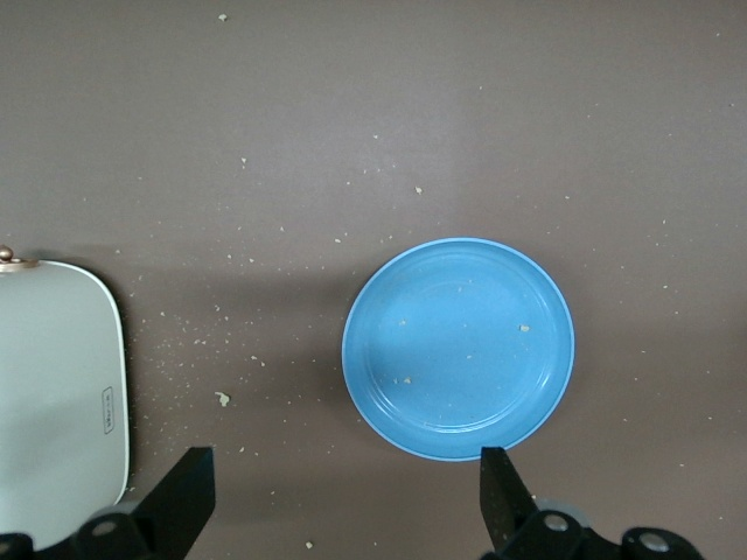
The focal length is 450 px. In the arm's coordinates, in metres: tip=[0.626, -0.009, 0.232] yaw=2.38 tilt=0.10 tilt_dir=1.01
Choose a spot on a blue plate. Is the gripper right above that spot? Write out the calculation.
Blue plate: at (458, 338)
Spot straight below the gripper: (360, 311)
Gap right in the picture ≈ 0.086 m
Gap up in the picture ≈ -0.030 m
Picture right, in the arm's axes = (cos(yaw), sin(yaw)) = (cos(2.38), sin(2.38)) = (-0.724, 0.690)
Picture up, in the arm's axes = (-sin(yaw), cos(yaw)) = (-0.690, -0.724)
Move = gap right × picture right + gap up × picture up = 0.086 × (-0.724, 0.690) + (-0.030) × (-0.690, -0.724) = (-0.042, 0.081) m
New position = tip + move = (0.626, -0.009) + (-0.042, 0.081) = (0.584, 0.072) m
Distance to move = √((-0.042)² + 0.081²) = 0.091 m
Lined up (within 0.02 m)? 0.091 ≥ 0.02, so no
